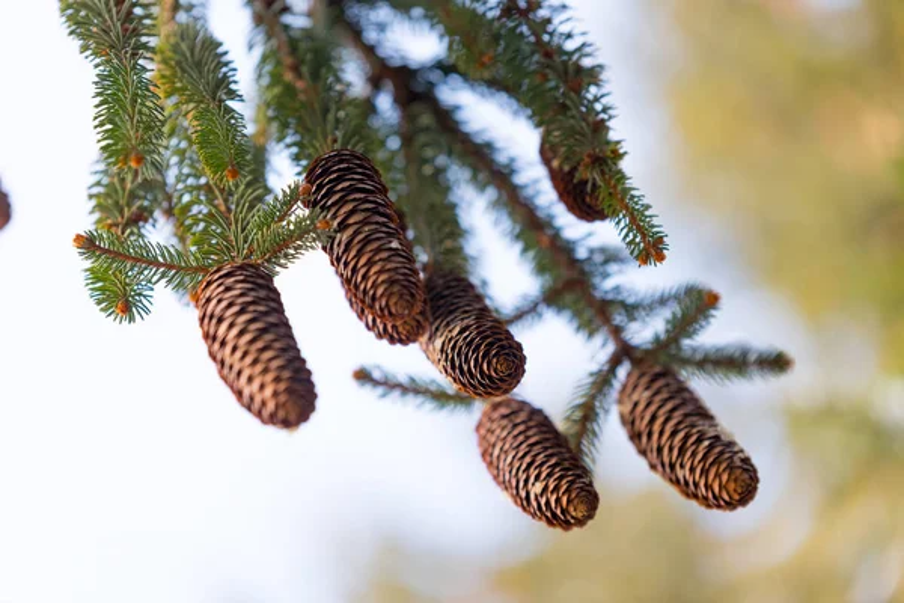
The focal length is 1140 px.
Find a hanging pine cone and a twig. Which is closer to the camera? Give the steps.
Hanging pine cone: at (365, 235), depth ≈ 59.5 cm
Twig: at (496, 178), depth ≈ 82.9 cm
Comparison: 59.5 < 82.9
Answer: hanging pine cone
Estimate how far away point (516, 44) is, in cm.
72.2
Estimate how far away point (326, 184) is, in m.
0.608
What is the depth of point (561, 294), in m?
0.803
